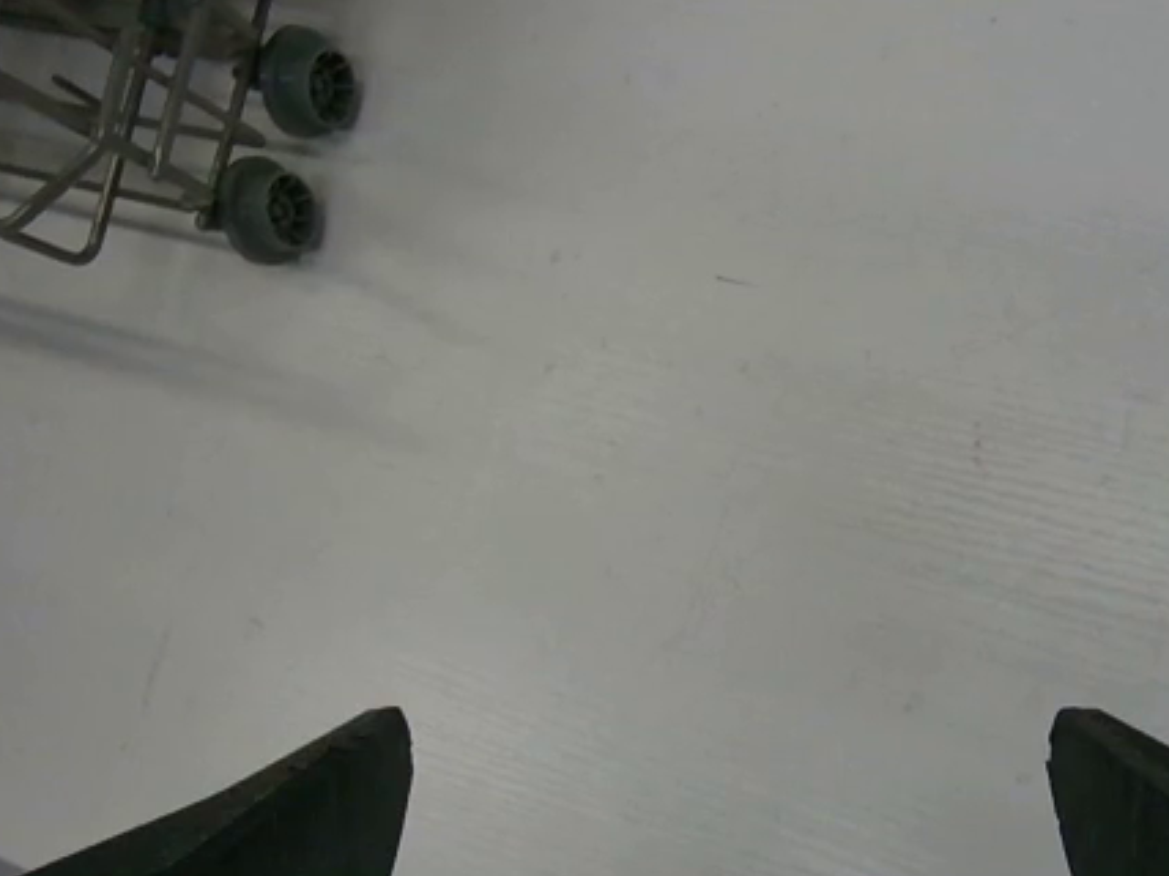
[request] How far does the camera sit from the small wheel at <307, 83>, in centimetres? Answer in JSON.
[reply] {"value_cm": 35.9}
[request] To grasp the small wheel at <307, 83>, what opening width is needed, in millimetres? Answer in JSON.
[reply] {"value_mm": 34}
